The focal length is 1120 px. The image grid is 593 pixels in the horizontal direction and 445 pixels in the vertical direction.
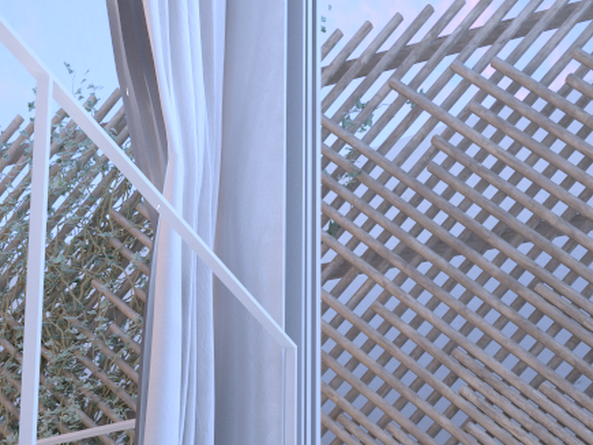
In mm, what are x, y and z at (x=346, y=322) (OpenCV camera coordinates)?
(239, 434, 5591)

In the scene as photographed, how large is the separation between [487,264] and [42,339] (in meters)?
1.65

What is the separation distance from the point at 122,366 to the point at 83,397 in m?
0.18

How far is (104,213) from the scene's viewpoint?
15.4 feet

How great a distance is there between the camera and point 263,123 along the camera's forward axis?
2.17m

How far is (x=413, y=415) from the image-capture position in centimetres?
384

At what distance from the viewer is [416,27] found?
4655 mm

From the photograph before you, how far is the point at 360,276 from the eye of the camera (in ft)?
18.7

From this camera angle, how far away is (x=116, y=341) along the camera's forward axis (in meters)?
4.34

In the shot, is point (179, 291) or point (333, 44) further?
point (333, 44)

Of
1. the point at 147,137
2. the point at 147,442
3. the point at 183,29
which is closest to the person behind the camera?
the point at 147,442

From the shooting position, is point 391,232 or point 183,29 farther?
point 391,232

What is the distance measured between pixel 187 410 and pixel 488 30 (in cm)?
298

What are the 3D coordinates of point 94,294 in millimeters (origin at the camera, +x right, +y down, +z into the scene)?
(-762, 245, 4528)

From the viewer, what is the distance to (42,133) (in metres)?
1.37

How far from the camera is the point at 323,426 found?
3924 millimetres

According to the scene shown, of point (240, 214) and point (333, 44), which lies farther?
point (333, 44)

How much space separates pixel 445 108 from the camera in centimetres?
443

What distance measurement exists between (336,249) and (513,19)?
1015 millimetres

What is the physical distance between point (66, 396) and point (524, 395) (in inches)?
65.8

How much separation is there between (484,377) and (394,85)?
1164 mm

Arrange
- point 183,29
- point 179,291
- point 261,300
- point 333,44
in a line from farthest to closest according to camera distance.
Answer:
1. point 333,44
2. point 183,29
3. point 261,300
4. point 179,291

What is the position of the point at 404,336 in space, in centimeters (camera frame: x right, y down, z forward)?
(37, 36, 401)
